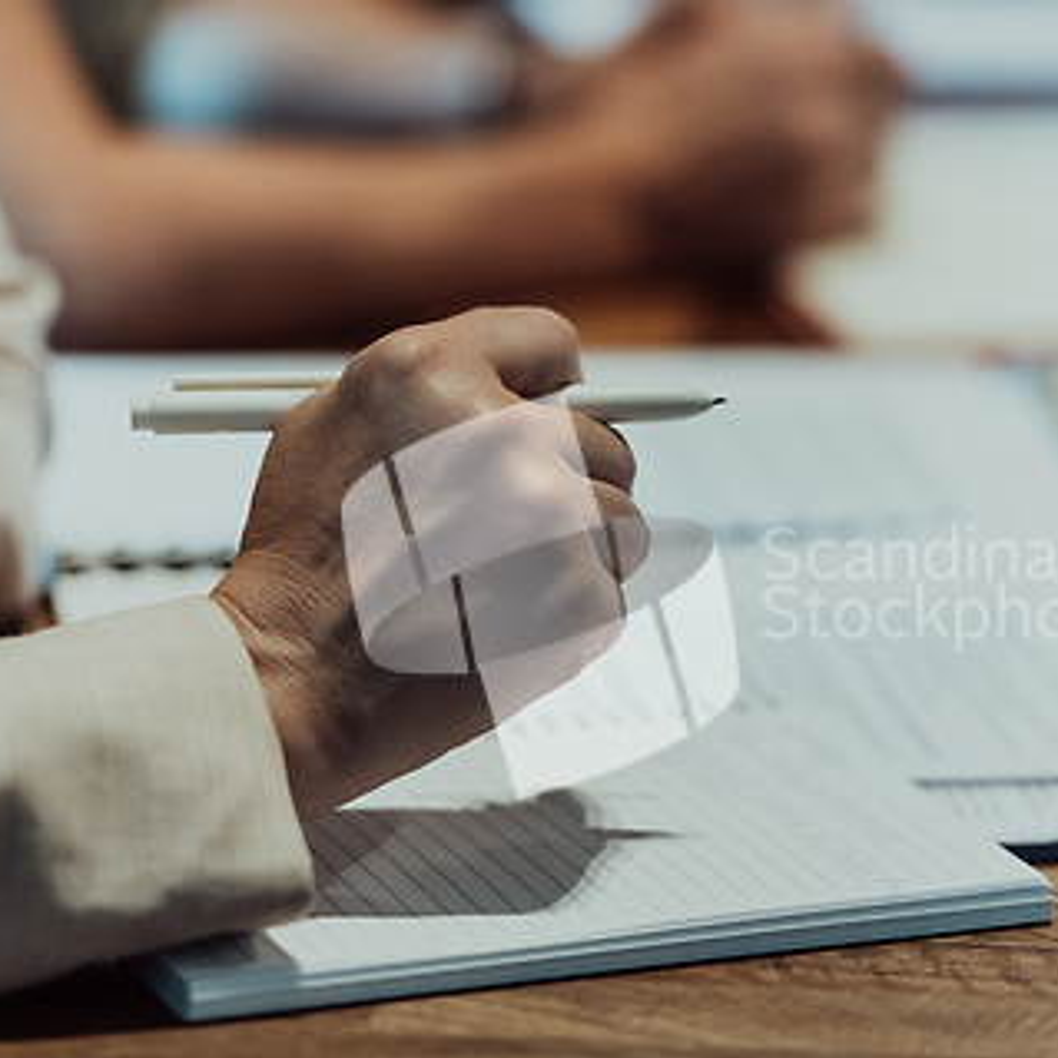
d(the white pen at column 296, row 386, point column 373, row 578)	5.5 centimetres
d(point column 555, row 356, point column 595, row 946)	13.1 centimetres
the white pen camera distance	54.6 centimetres
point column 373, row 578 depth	51.9 centimetres
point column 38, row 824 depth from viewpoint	47.9 centimetres
